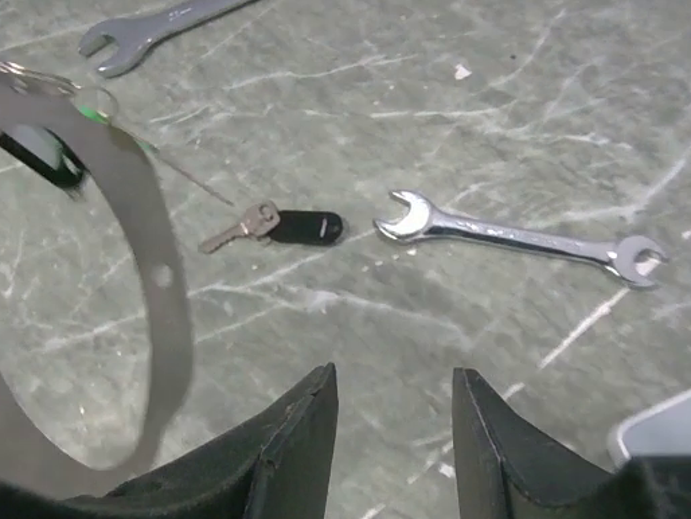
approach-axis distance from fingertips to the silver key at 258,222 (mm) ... 190
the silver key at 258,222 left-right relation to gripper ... left
